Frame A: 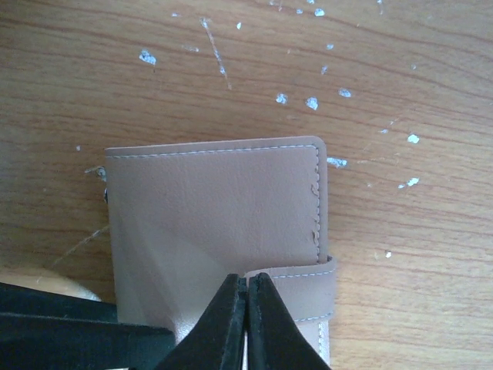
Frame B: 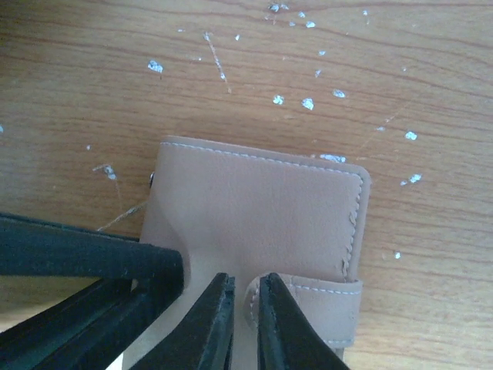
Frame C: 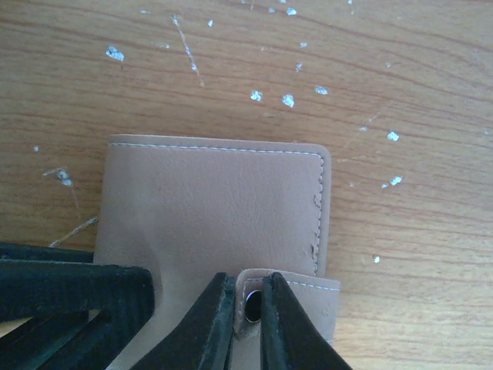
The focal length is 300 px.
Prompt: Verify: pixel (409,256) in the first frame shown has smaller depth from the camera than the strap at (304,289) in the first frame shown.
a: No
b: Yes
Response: a

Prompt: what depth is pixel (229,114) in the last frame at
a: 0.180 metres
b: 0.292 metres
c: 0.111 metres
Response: c

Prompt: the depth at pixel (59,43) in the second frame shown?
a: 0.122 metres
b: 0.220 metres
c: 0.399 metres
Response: a

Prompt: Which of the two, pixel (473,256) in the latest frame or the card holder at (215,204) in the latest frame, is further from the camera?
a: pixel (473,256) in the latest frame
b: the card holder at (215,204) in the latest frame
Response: a

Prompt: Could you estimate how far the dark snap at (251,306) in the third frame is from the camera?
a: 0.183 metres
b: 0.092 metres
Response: b

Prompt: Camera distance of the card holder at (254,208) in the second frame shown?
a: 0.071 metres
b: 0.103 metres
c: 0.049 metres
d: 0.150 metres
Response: b

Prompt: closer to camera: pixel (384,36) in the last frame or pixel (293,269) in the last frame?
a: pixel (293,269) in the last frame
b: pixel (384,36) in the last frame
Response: a

